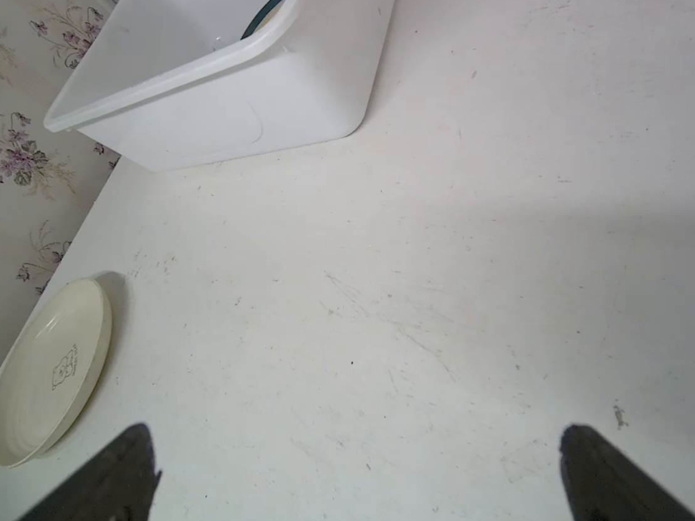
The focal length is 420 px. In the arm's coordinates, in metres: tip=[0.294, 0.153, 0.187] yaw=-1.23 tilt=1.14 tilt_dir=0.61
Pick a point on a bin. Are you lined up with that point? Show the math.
Bin: pixel (215, 108)
Spot straight below the gripper: (527, 490)
Error right in the picture ≈ -0.210 m
Error up in the picture ≈ 0.298 m
Picture right, in the arm's axes = (cos(yaw), sin(yaw)) = (cos(-1.23), sin(-1.23)) = (0.334, -0.942)
Picture up, in the arm's axes = (-sin(yaw), cos(yaw)) = (0.942, 0.334)
Move = error right × picture right + error up × picture up = -0.210 × (0.334, -0.942) + 0.298 × (0.942, 0.334) = (0.211, 0.297) m
Target = tip + move = (0.294, 0.153) + (0.211, 0.297) = (0.505, 0.450) m
Distance to move = √(0.211² + 0.297²) = 0.364 m
Lined up (within 0.02 m)? 0.364 ≥ 0.02, so no
